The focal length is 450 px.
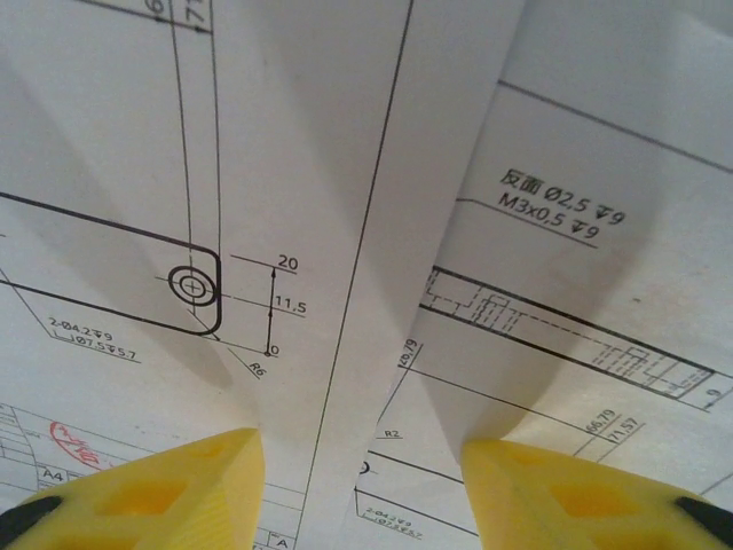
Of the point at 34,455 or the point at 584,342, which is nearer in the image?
the point at 584,342

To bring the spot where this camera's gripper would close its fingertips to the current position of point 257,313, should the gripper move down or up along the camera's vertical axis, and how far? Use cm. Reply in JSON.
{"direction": "up", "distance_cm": 3.0}

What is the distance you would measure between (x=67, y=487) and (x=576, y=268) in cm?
8.1

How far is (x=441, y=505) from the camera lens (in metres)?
0.10

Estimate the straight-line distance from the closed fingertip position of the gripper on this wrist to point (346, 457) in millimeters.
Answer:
7

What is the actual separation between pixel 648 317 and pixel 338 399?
54 millimetres

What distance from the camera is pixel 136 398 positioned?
9.8 cm

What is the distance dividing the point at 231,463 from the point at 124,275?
0.04 metres

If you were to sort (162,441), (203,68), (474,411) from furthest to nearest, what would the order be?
(162,441)
(474,411)
(203,68)

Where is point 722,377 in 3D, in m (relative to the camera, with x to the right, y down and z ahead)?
(0.054, 0.015, 0.067)

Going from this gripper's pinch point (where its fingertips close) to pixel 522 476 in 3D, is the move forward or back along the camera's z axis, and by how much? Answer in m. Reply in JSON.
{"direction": "back", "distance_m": 0.023}

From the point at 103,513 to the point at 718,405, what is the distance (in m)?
0.09

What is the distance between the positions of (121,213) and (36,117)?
0.02 meters

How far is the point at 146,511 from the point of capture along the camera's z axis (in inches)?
2.84

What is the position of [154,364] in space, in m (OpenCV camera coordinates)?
(-0.043, 0.017, 0.090)

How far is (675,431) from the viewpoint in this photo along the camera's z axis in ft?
0.25

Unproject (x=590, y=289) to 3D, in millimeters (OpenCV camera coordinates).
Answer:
(32, 1, 63)

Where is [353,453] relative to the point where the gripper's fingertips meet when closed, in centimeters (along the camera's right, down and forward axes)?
(-0.3, 0.1, 0.2)

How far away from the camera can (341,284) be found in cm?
7.0

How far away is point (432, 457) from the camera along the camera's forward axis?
3.60 inches

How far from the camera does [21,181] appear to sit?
69 mm

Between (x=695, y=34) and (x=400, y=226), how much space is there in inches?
1.47

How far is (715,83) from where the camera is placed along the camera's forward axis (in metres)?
0.05

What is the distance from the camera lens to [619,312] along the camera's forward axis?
0.211 feet

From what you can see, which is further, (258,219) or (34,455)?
(34,455)

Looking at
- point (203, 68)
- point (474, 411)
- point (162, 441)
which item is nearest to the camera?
point (203, 68)

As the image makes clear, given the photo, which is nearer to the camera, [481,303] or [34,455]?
[481,303]
